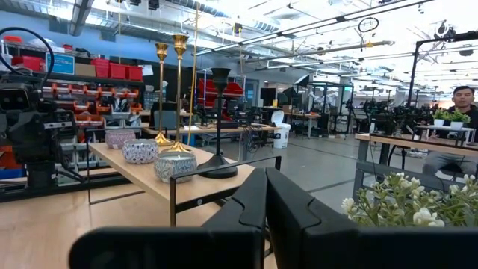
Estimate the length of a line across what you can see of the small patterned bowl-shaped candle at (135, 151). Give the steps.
Real size ≈ 5.8 cm
Edges: (122, 151), (157, 151)
Apparent size = 157 − 122 = 35 px
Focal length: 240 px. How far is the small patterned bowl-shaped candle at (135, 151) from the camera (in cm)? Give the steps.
Depth = focal length × real size / apparent size = 240 × 5.8 / 35 = 39.8 cm
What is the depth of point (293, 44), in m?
5.033
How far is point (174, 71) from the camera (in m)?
4.471
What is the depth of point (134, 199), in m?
0.616
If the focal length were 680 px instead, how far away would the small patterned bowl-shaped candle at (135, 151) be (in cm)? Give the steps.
Depth = focal length × real size / apparent size = 680 × 5.8 / 35 = 112.7 cm
